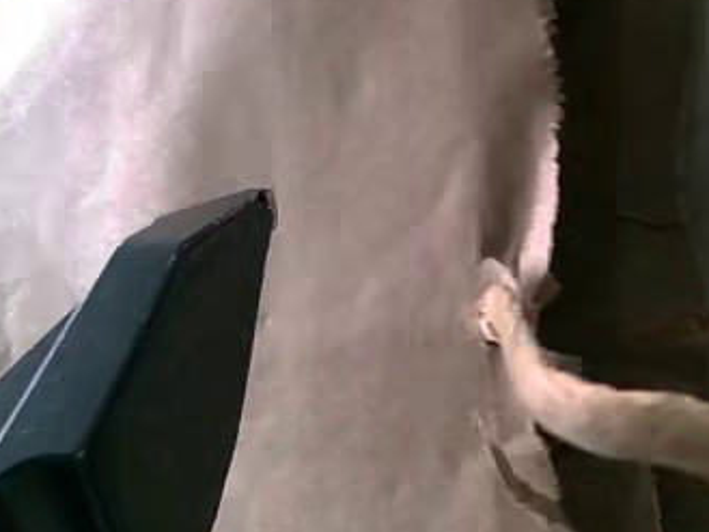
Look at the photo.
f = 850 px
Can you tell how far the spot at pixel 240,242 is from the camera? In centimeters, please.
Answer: 10 cm
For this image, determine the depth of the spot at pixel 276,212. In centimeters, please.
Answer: 13 cm
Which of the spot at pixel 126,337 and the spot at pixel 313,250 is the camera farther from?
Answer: the spot at pixel 313,250
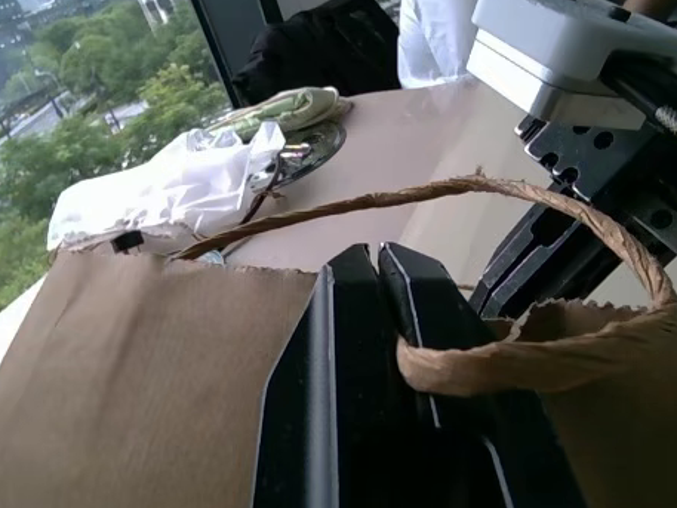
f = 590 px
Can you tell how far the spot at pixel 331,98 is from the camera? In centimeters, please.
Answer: 71 cm
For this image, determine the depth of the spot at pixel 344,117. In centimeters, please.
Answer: 70 cm
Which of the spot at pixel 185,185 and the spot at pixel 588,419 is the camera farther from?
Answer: the spot at pixel 185,185
